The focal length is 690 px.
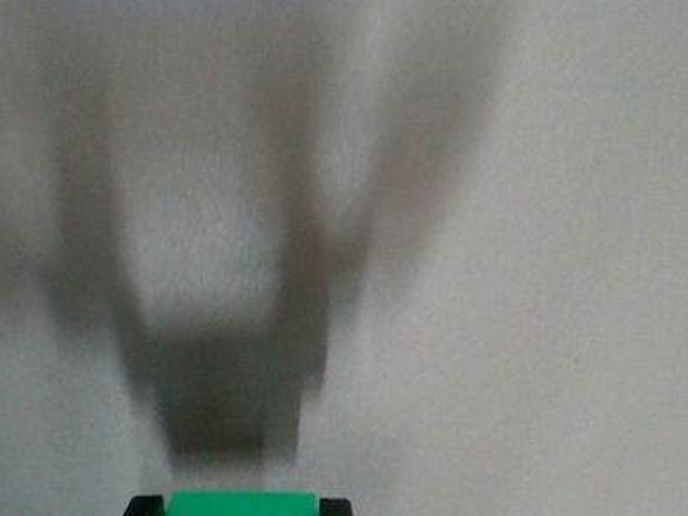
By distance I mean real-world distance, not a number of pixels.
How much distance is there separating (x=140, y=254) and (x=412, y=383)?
79 mm

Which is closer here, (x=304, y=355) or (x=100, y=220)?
(x=100, y=220)

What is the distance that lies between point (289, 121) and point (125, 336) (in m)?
0.07

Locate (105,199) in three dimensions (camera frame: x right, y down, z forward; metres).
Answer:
(-0.052, -0.013, 0.147)

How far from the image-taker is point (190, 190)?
0.489 feet

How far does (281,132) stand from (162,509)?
87 millimetres

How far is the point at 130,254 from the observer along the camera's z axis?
154mm

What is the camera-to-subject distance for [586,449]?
0.20m

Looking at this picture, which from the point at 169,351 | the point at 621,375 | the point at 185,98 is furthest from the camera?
the point at 621,375

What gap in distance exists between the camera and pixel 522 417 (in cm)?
19.6

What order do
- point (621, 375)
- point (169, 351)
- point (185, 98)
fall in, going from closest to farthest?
1. point (185, 98)
2. point (169, 351)
3. point (621, 375)

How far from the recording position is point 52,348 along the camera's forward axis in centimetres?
16.4

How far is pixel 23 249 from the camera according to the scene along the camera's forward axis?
149 millimetres

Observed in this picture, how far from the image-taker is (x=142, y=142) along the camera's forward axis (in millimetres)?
142

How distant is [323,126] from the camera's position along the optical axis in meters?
0.15

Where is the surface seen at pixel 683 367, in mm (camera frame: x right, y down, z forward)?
(93, 30, 195)

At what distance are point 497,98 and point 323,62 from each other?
0.124ft

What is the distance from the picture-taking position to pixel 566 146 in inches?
6.22

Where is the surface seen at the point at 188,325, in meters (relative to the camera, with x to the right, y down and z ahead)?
(-0.038, 0.017, 0.166)

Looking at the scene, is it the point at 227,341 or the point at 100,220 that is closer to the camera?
the point at 100,220

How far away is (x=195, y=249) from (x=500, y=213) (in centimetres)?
7.1

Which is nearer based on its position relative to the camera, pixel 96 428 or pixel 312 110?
pixel 312 110
